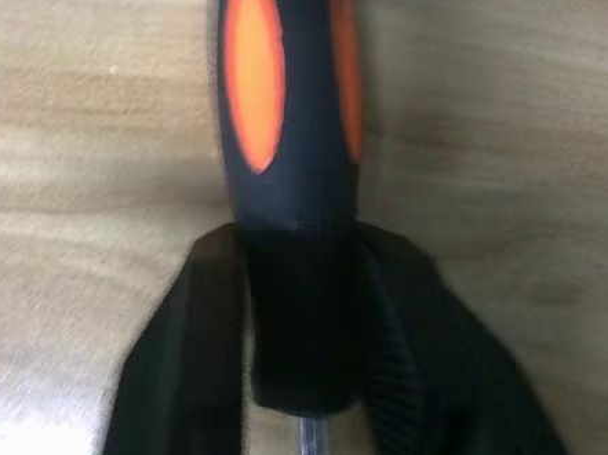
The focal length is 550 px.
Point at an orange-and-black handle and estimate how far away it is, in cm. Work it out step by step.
Position in the image: (283, 24)
Endpoints: (225, 164), (359, 155)
Size in pixels = √((359 − 225)² + (164 − 155)²) = 134 px
Physical size ≈ 2.2 cm
Distance = focal length × physical size ÷ size in pixels = 550 × 2.2 ÷ 134 = 9.0 cm
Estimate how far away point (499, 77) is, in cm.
11.8
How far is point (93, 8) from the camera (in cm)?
11.6
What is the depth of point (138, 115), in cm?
11.4
